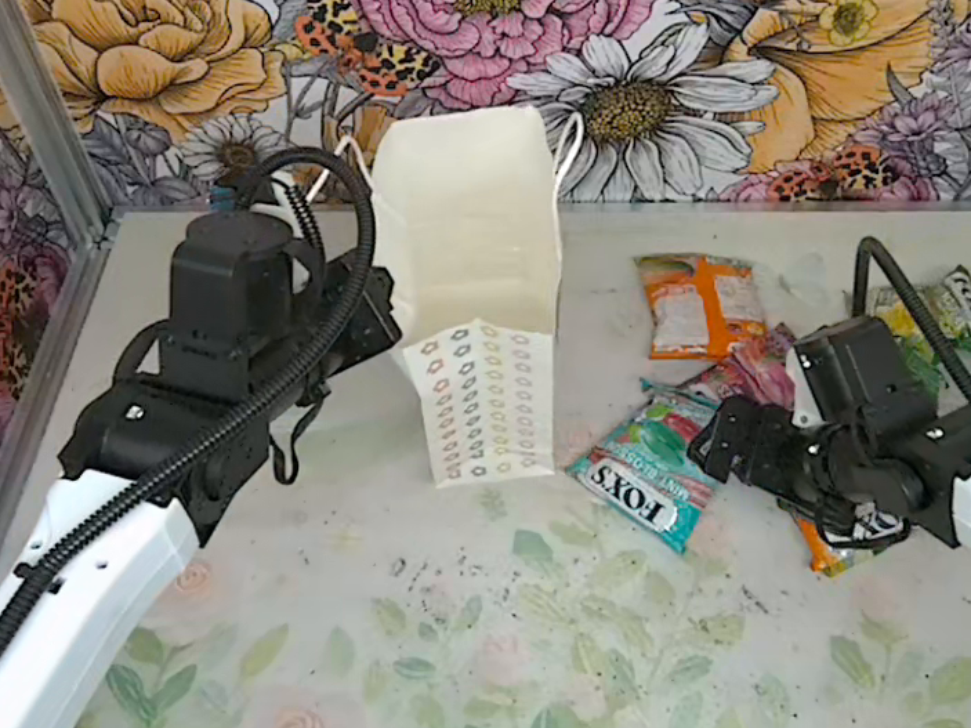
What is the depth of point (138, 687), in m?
0.88
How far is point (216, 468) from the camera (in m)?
0.53
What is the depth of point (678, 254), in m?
1.17
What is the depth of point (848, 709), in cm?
87.2
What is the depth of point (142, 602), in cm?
50.3
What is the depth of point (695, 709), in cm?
86.9
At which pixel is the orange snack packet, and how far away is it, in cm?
(699, 304), 110.8 cm
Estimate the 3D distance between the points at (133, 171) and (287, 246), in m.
0.76
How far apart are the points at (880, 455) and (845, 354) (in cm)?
6.8
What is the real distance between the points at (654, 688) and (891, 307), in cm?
47.1
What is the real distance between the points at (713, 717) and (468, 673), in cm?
20.7
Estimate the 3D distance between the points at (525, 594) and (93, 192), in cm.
71.5
